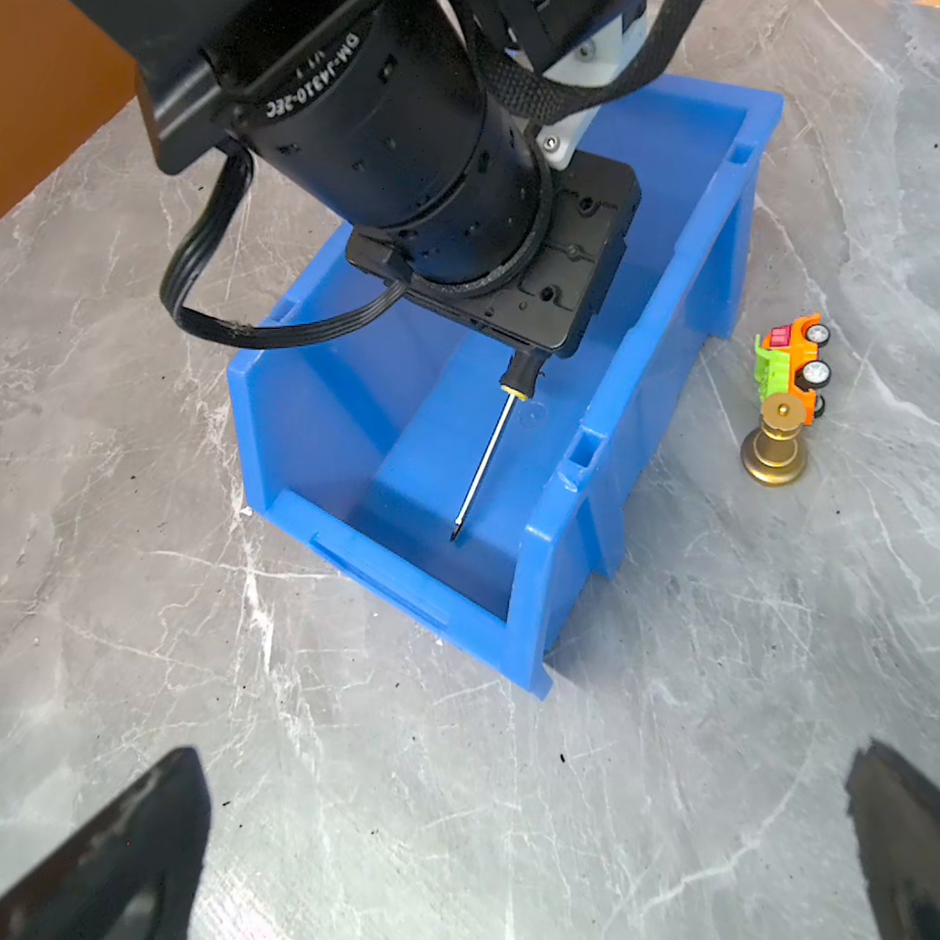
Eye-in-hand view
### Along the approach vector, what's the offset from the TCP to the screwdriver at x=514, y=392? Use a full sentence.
The fingertips would draw even with the screwdriver at x=514, y=392 after a forward move of 21.4 cm.

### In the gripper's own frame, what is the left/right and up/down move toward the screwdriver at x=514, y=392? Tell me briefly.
Go 0.3 cm to the left and 4.5 cm down.

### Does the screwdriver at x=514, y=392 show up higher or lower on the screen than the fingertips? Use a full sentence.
In the photo, the screwdriver at x=514, y=392 appears higher than the fingertips.

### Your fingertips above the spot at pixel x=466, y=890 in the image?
Yes.

